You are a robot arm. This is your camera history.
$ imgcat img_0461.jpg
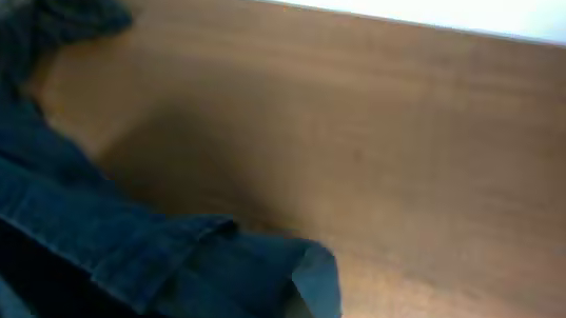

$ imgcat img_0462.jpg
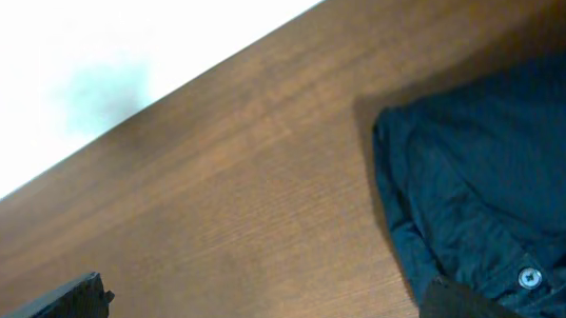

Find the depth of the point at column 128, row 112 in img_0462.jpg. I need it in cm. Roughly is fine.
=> 51
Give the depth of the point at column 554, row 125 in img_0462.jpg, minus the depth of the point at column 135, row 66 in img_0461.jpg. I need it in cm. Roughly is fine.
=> -26
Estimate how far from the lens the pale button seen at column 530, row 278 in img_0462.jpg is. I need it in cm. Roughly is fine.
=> 34
